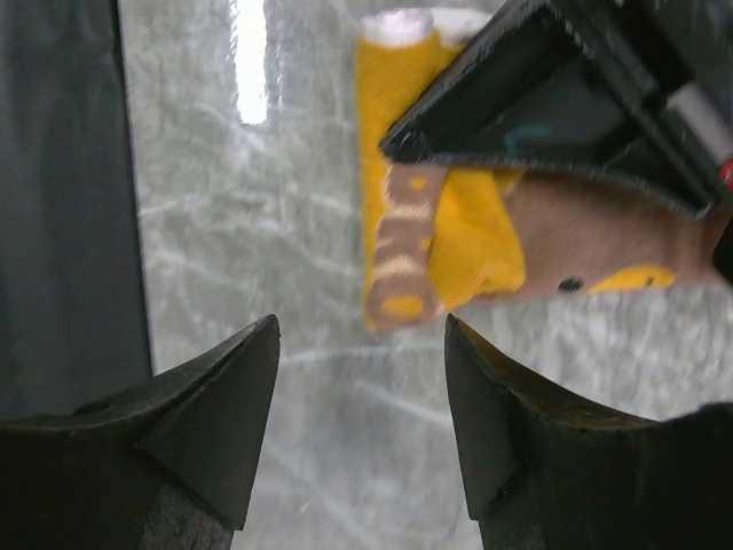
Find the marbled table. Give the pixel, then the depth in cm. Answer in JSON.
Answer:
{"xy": [218, 264], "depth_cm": 21.9}

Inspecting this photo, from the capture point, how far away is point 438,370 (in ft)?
0.775

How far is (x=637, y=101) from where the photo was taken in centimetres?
14.2

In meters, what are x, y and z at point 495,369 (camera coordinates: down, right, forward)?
(0.021, 0.026, 0.098)

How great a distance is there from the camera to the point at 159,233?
214mm

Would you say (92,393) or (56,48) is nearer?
(56,48)

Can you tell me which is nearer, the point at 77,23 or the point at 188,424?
the point at 188,424

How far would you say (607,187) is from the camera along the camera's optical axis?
8.17 inches

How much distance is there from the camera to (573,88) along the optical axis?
0.505 ft

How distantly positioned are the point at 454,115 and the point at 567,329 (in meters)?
0.131

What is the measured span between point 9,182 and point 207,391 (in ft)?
0.615

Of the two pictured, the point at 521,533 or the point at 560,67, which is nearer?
the point at 521,533

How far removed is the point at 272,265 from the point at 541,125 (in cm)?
13.4

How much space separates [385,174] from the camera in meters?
0.186

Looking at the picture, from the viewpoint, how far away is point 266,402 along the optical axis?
0.433ft

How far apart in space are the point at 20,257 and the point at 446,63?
0.696ft

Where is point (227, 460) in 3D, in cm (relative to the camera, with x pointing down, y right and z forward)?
(4.1, -3.3, 9.8)

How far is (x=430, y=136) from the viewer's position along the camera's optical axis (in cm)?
17.5
